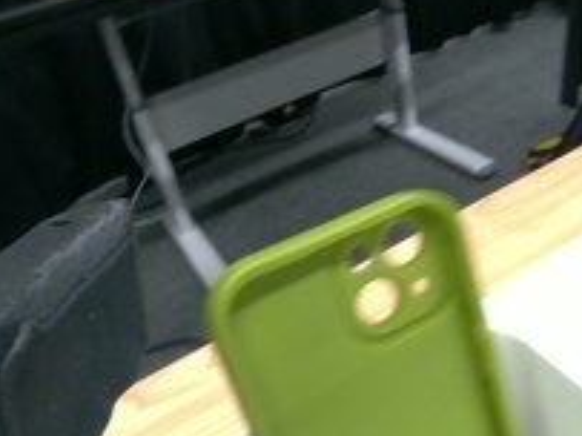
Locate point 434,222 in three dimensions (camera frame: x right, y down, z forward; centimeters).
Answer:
(4.2, 0.1, 18.0)

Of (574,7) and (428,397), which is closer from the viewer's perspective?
(428,397)

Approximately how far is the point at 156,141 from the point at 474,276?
1.502 meters

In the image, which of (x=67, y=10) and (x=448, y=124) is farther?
(x=448, y=124)

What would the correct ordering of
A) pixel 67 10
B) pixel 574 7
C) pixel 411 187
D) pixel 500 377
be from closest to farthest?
pixel 500 377 → pixel 67 10 → pixel 574 7 → pixel 411 187

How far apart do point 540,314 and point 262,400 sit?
0.211 m

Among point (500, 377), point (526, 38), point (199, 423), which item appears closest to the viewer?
point (500, 377)

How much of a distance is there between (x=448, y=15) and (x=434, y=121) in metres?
0.653

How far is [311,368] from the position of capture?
17.1cm

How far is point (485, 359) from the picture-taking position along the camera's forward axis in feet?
0.614

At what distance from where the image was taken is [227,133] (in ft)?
7.106

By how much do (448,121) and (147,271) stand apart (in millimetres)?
1016

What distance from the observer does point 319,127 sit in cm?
217.2

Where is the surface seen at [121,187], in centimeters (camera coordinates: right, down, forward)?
(-52.6, -9.2, 206.2)

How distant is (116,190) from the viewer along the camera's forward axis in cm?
205.8

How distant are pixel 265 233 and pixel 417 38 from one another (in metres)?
1.146

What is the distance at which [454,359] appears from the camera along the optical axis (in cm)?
18.8

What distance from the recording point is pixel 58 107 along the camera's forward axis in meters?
1.892

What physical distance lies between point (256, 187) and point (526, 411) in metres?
1.729

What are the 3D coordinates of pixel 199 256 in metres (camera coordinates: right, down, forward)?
(-0.229, 0.102, 1.637)

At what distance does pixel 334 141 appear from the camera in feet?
6.740

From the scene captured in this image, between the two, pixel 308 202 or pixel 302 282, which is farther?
pixel 308 202

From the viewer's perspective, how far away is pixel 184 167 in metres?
2.123
